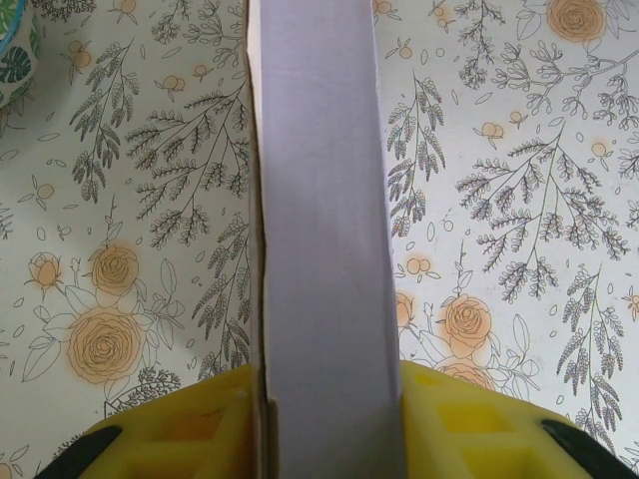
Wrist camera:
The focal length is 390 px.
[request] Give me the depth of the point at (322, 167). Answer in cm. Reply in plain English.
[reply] 8.1 centimeters or so.
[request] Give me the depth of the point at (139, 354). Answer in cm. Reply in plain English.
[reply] 20.9 centimeters or so.
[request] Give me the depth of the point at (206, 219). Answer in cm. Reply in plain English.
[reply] 22.6 centimeters or so.
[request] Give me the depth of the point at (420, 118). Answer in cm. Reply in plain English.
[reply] 24.3 centimeters or so.
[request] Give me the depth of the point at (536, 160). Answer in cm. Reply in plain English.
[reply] 23.8 centimeters or so.
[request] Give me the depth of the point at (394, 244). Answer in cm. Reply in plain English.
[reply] 22.5 centimeters or so.
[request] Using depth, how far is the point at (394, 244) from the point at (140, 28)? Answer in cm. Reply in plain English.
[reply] Roughly 21.7 centimeters.
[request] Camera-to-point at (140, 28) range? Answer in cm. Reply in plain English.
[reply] The camera is 25.3 centimeters from the point at (140, 28).
